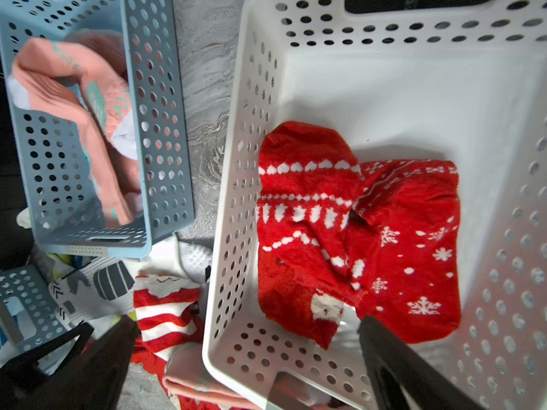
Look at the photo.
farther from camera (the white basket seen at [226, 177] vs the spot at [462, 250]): The spot at [462, 250]
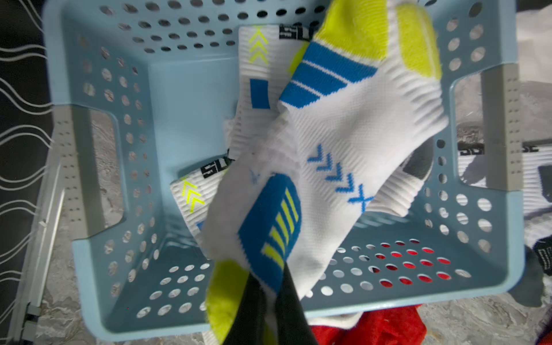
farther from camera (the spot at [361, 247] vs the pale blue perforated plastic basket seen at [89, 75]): The spot at [361, 247]
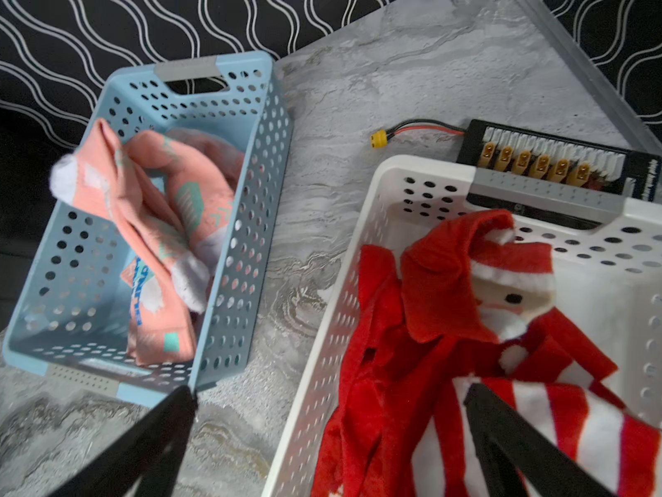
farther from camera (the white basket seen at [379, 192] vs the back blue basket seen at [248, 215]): The back blue basket
